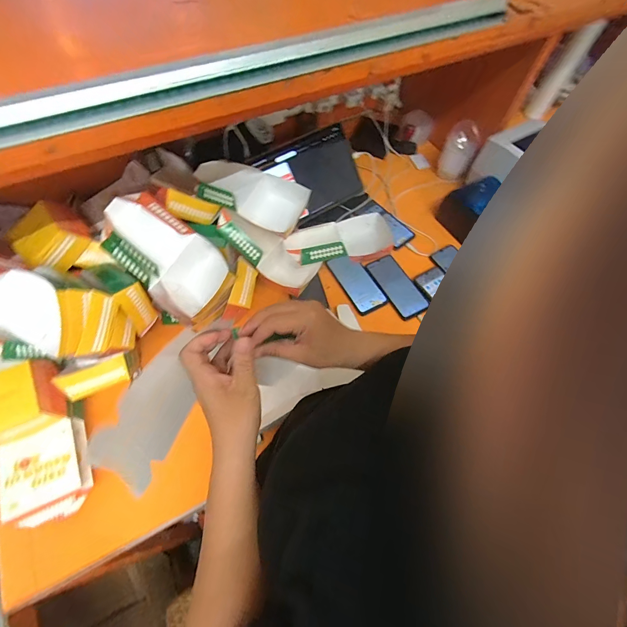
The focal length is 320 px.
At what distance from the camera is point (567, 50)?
90.9 centimetres

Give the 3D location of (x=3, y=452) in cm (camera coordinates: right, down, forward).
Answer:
(-48.1, 21.5, 50.1)

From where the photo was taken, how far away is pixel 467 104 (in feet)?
3.337

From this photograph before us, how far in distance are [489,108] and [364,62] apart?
2.809 feet

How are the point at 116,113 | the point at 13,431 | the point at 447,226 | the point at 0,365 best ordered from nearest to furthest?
the point at 116,113, the point at 13,431, the point at 0,365, the point at 447,226

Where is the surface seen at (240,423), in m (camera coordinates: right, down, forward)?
(-0.071, 0.107, 0.317)

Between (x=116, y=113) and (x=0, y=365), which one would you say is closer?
(x=116, y=113)

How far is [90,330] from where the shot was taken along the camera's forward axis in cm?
50.2

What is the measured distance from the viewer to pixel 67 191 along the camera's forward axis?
2.276ft

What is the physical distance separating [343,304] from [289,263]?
0.514ft

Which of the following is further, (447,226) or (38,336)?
(447,226)

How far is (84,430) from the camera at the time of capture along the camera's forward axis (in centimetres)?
54.6

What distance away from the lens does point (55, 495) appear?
0.490 meters

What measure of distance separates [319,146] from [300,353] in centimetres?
56.2

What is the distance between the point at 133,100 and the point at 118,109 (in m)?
0.020

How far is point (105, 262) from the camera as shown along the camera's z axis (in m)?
0.593

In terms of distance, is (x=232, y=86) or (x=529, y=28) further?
(x=529, y=28)

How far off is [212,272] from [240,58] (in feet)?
1.085

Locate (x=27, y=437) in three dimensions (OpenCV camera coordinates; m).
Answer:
(-0.452, 0.196, 0.510)

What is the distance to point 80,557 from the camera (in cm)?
50.0

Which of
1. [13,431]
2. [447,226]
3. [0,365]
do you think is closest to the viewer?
[13,431]

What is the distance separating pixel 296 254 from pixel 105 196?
16.99 inches

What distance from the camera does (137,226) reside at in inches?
22.28
